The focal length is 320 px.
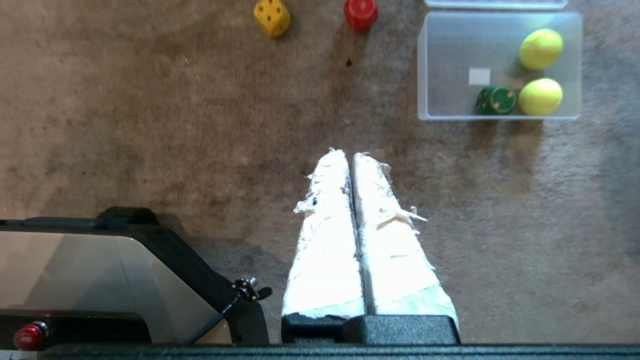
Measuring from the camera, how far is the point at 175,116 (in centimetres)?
61.3

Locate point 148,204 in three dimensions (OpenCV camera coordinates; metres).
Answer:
(-0.332, 0.043, 0.617)

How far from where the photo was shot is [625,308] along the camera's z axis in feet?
2.076

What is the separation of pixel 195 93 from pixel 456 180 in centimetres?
52.4

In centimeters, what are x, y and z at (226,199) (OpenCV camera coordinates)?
(-18.1, 3.2, 61.5)

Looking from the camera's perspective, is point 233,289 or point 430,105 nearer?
point 233,289

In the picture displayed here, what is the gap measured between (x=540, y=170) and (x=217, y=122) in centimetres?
62.9

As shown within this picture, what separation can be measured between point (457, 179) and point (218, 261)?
1.591ft

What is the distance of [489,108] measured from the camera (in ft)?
1.868

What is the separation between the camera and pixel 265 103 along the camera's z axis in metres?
0.611

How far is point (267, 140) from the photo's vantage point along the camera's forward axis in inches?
24.11

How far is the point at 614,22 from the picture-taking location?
0.615 meters

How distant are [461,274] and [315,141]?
1.251 ft

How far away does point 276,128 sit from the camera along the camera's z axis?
2.007ft

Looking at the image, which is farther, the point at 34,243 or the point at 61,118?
the point at 61,118

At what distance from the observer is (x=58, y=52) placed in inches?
24.05

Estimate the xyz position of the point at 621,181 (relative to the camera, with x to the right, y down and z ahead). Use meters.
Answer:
(0.585, -0.001, 0.621)

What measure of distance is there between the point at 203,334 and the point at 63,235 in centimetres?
19.6

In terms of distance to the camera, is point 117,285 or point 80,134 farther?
point 80,134

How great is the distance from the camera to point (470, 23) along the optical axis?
57.1 cm

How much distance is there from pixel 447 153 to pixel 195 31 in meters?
0.533
